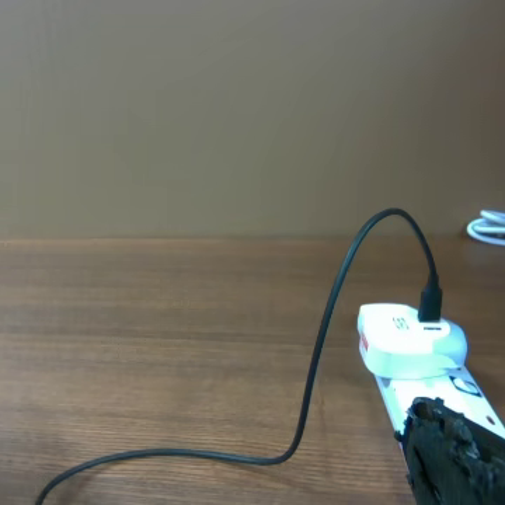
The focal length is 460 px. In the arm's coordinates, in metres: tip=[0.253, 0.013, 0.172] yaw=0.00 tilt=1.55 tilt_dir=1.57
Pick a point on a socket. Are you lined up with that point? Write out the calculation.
Socket: pixel (415, 344)
Going straight down, the gripper lands: below the image
Offset right in the image ≈ 0.158 m
Offset up in the image ≈ 0.194 m
Image right, in the arm's axes = (cos(yaw), sin(yaw)) = (cos(0.00), sin(0.00)) = (1.000, 0.000)
Image up, in the arm's axes = (-sin(yaw), cos(yaw)) = (0.000, 1.000)
Move = offset right · image right + offset up · image up = 0.158 · (1.000, 0.000) + 0.194 · (0.000, 1.000) = (0.158, 0.194) m
Target = tip + move = (0.253, 0.013) + (0.158, 0.194) = (0.411, 0.207) m
Distance to move = √(0.158² + 0.194²) = 0.250 m
Lined up (within 0.02 m)? 0.250 ≥ 0.02, so no
